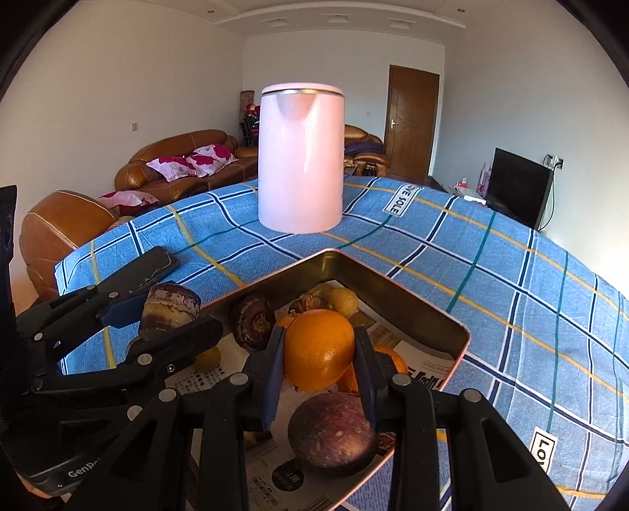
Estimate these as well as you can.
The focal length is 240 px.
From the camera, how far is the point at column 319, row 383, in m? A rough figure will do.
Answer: Approx. 0.10 meters
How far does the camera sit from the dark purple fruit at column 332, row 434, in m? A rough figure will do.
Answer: Approx. 0.09 meters
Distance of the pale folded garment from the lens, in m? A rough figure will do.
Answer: I don't see any pale folded garment in this image.
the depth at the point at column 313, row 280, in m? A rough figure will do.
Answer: Approx. 0.23 meters
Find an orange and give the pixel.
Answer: column 319, row 355
